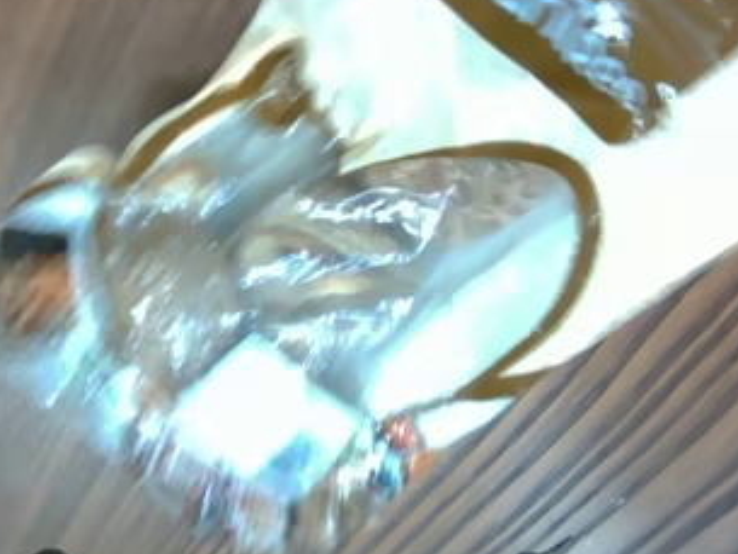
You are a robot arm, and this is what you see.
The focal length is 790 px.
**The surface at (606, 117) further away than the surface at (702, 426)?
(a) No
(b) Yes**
a

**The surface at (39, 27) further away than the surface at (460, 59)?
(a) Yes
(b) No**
a

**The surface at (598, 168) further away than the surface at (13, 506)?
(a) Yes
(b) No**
b

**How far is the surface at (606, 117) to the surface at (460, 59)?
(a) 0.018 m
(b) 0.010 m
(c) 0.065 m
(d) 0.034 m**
d

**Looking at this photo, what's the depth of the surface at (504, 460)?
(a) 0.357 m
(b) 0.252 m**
b

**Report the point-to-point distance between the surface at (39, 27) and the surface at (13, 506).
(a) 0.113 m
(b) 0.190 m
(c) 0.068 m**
b

